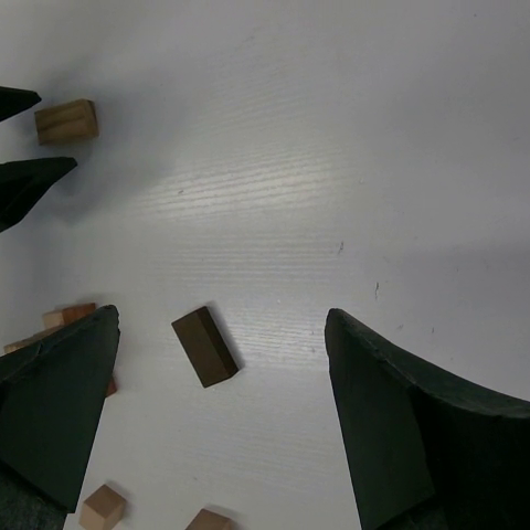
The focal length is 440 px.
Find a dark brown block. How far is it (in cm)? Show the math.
Location: (203, 345)
Endpoints: (188, 314), (222, 380)
Apparent size = sqrt((222 - 188)^2 + (380 - 314)^2) = 74 px
Physical size ≈ 5.8 cm
Distance from the camera = focal length * physical size / apparent size = 440 * 5.8 / 74 = 34.5 cm
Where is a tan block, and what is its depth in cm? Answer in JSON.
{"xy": [103, 508], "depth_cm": 42.3}
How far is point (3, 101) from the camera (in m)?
0.367
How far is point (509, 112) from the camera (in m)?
0.241
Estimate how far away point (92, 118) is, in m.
0.367
